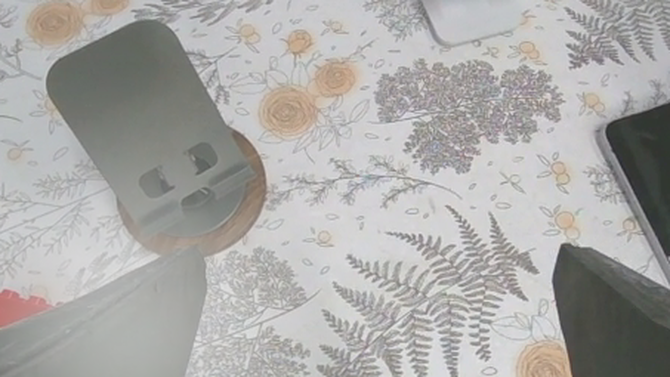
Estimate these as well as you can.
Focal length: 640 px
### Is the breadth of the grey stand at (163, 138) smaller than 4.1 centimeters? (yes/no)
No.

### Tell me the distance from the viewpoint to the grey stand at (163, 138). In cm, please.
It's roughly 33.2 centimeters from the lens.

